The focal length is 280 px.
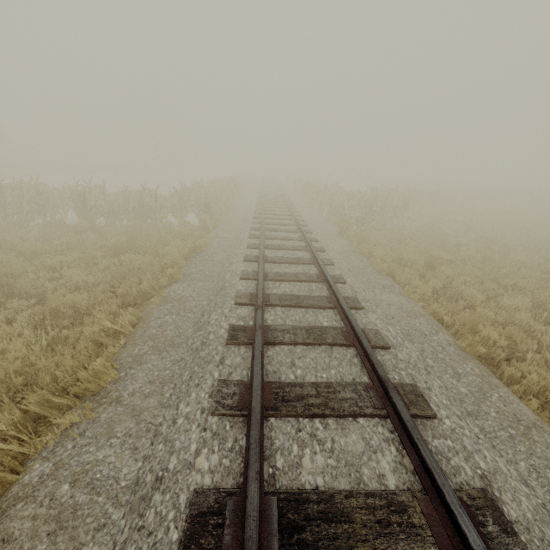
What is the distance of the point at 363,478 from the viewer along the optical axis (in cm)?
245

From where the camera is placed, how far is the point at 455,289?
23.1ft

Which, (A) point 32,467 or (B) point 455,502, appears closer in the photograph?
(B) point 455,502

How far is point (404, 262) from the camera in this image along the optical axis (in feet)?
31.4

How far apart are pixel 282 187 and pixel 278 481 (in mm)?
30068

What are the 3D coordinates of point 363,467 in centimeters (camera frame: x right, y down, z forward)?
(82, 177, 253)

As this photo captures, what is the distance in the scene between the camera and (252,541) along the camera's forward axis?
1.81 metres

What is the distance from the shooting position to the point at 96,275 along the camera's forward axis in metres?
6.40

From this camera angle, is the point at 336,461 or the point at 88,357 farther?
the point at 88,357

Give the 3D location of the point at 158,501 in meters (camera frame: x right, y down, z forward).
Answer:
(-0.94, 1.82, 2.21)

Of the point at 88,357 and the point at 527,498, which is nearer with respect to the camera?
the point at 527,498

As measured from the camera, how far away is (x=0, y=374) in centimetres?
340

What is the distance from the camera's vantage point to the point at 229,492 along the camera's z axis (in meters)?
2.22

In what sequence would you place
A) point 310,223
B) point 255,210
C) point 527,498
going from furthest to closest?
point 255,210 → point 310,223 → point 527,498

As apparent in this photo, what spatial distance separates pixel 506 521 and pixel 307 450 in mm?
1603

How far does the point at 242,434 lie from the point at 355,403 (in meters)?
1.31

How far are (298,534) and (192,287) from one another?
16.1 ft

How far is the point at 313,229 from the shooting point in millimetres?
11656

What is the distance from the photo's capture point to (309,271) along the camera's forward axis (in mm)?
7125

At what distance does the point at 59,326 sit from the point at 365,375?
541cm

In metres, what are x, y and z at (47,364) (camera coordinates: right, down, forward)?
(-3.06, 1.21, 3.70)

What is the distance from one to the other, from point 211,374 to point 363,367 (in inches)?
80.7

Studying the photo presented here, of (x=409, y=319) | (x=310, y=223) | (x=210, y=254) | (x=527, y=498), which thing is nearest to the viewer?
(x=527, y=498)
